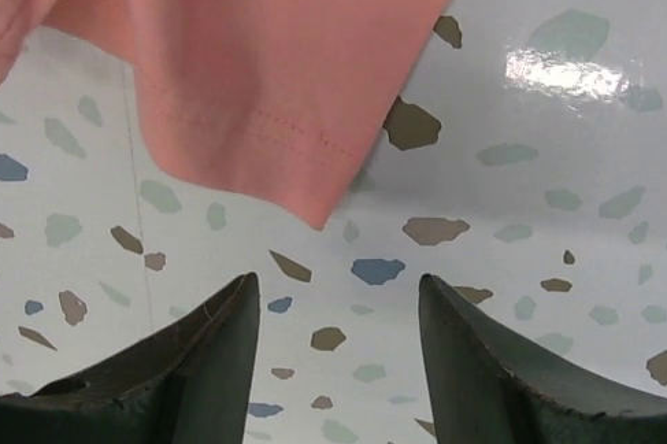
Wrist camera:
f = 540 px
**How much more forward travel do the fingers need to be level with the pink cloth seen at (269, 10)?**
5.3 cm or so.

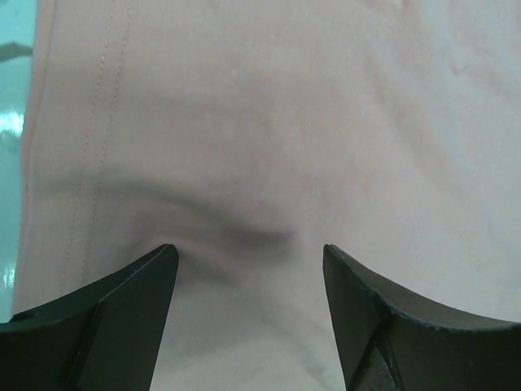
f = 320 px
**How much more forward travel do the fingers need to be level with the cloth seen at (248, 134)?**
4.3 cm or so.

